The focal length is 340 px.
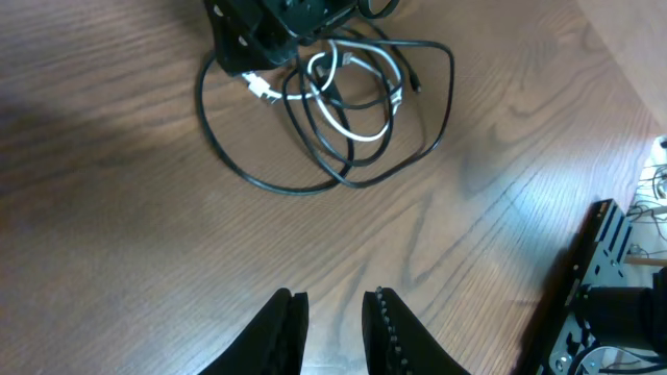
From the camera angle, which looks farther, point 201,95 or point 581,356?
point 581,356

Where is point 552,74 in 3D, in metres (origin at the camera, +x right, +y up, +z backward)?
(0.361, 0.189, -0.559)

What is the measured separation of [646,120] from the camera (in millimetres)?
681

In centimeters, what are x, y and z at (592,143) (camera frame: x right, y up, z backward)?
(42.7, 7.5, -55.9)

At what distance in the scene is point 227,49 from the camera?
0.752ft

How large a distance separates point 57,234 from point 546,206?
1.719ft

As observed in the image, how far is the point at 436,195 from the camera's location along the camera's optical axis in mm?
371

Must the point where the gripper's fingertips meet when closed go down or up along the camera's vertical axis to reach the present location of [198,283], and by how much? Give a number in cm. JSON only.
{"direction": "down", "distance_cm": 3.6}

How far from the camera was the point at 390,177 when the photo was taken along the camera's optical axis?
0.349 m

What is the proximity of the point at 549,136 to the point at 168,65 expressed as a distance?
1.684 feet

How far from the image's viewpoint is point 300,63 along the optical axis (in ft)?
1.072

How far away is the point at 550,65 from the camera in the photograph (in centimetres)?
56.3

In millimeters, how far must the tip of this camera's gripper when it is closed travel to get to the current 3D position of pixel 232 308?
182

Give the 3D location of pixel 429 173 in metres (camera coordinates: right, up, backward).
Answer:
(0.104, 0.016, -0.376)

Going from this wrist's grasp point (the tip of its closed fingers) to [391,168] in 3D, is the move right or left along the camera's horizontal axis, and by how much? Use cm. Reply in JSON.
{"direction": "right", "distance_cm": 5.8}

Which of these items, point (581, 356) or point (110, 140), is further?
point (581, 356)

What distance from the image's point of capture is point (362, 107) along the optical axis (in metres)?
0.354

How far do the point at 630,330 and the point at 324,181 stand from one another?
0.353m

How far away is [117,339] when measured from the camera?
0.216 m

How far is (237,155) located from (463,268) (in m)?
0.259

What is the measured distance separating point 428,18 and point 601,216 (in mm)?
376

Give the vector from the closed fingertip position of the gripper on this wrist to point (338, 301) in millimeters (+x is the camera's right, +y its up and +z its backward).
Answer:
(3, -63, -194)

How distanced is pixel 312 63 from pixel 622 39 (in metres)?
0.707

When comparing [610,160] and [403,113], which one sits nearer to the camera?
[403,113]

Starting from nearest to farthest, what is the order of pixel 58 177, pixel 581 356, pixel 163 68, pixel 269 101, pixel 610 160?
pixel 58 177, pixel 163 68, pixel 269 101, pixel 581 356, pixel 610 160

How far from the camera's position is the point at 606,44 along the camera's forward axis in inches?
27.13

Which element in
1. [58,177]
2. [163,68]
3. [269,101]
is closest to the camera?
[58,177]
